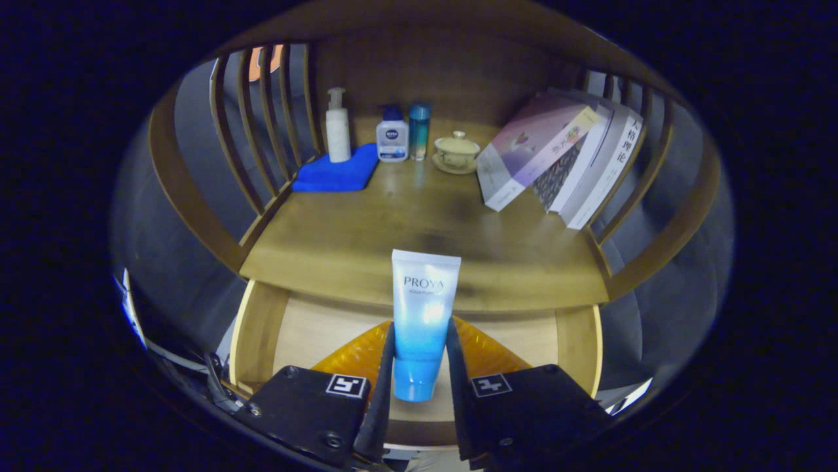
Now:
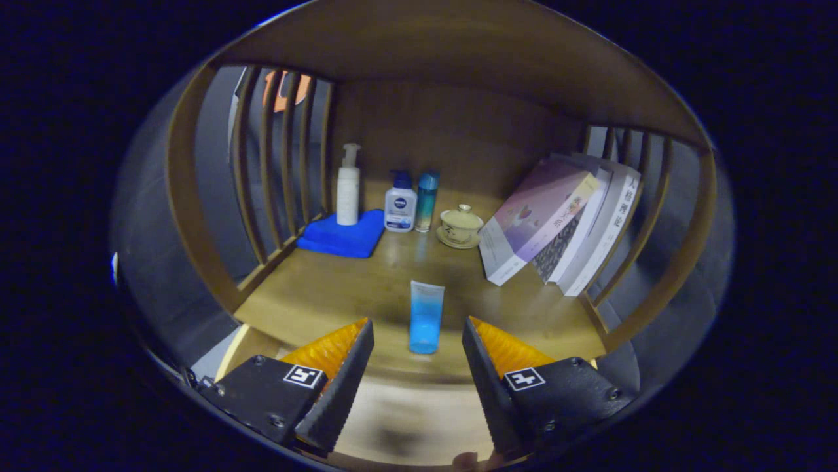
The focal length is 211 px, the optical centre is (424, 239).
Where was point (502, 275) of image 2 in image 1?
[500, 199]
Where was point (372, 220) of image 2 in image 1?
[365, 154]
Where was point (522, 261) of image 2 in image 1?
[520, 185]
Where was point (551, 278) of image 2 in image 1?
[552, 207]
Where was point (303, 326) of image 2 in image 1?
[304, 266]
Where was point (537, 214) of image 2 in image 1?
[534, 140]
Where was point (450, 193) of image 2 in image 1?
[443, 121]
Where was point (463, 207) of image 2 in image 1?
[458, 134]
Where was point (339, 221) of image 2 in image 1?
[332, 159]
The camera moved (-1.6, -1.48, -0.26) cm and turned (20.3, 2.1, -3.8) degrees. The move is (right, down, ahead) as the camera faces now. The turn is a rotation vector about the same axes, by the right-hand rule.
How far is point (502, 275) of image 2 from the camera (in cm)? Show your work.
Same point in image 1: (500, 199)
Lens distortion: too large to triangulate
Depth by eye ≈ 29.8 cm
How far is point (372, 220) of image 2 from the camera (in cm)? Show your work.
Same point in image 1: (365, 154)
Lens distortion: too large to triangulate
Depth by eye ≈ 41.4 cm
